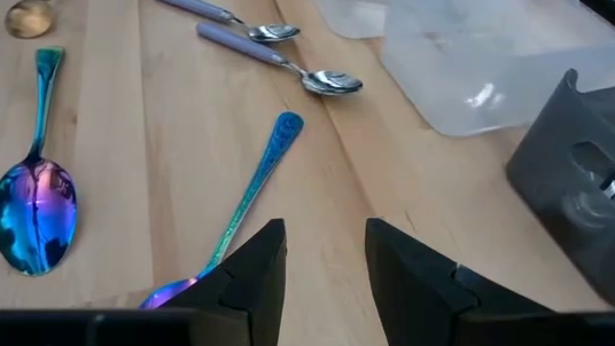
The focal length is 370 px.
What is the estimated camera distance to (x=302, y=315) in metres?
0.20

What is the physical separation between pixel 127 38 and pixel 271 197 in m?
0.21

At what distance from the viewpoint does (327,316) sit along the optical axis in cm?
20.1

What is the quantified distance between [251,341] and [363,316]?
0.16 meters

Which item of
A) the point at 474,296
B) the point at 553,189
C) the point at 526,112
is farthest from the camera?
the point at 526,112

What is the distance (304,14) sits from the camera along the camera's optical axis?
1.238 feet

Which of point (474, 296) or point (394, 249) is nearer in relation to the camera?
point (474, 296)

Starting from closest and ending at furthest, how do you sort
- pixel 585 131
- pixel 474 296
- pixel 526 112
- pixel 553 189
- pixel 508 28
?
pixel 474 296 < pixel 585 131 < pixel 553 189 < pixel 526 112 < pixel 508 28

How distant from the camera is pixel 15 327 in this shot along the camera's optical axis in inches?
1.31

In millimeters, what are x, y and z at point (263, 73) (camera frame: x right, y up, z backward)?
(-38, 85, -314)

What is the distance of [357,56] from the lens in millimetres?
345

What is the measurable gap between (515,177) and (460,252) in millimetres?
79

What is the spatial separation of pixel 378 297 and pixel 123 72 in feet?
0.93

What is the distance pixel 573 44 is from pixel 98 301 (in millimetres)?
495

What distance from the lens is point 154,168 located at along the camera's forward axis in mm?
243

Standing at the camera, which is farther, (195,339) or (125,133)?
(125,133)

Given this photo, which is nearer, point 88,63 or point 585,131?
point 585,131

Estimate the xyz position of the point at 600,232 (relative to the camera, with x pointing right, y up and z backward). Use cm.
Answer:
(16.8, -3.4, -21.6)

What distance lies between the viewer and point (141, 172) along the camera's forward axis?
0.791 ft

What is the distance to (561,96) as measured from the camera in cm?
22.4

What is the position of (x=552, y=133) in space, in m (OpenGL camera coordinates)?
(0.152, 0.025, -0.233)

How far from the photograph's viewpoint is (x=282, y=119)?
0.28 meters

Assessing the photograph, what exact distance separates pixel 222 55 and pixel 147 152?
0.12 metres
